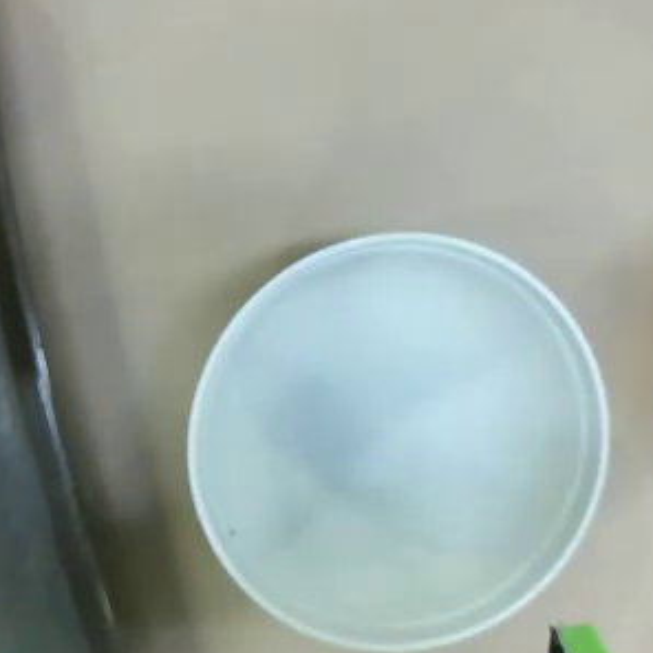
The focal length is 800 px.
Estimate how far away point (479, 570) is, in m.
0.250
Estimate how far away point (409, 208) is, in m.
0.252
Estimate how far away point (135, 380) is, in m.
0.244
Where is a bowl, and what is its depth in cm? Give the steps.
Pixel: (395, 440)
Edges: (398, 234), (398, 651)
Span in the image = 651 - 234 = 417 px
Physical span: about 12.9 cm
Depth = focal length * physical span / span in the image = 800 * 12.9 / 417 = 24.7 cm
